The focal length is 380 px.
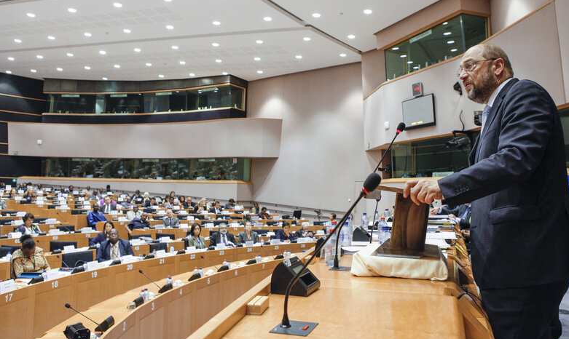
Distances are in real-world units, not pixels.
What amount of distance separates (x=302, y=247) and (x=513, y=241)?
235 inches

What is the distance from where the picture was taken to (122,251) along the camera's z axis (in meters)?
5.77

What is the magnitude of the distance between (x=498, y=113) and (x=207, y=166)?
15741mm

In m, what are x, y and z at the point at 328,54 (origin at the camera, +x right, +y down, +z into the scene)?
(1.54, -4.00, 13.10)

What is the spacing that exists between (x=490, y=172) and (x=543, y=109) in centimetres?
29

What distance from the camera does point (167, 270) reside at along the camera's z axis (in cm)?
522

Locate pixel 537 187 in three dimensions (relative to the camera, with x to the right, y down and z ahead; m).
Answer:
(0.77, 0.05, 1.14)

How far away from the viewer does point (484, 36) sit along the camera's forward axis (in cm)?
870

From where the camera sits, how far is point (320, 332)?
96 cm

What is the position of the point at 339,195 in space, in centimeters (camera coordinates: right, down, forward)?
(200, 95, 1378)

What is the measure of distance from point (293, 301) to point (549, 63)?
6.85 m

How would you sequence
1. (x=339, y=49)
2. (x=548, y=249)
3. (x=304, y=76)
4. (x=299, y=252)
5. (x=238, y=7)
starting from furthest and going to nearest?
1. (x=304, y=76)
2. (x=339, y=49)
3. (x=238, y=7)
4. (x=299, y=252)
5. (x=548, y=249)

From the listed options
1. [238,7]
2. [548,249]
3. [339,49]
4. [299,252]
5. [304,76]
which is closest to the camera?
[548,249]

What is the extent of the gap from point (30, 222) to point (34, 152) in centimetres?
1324

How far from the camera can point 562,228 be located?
1129 mm

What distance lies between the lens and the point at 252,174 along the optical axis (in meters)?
16.3

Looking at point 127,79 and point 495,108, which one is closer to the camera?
point 495,108

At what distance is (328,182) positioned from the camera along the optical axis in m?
14.1

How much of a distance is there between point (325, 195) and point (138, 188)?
28.1 ft

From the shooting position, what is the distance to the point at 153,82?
1766 centimetres

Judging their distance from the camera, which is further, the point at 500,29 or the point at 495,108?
the point at 500,29

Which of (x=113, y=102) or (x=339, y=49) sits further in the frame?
(x=113, y=102)

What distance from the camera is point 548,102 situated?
116 centimetres
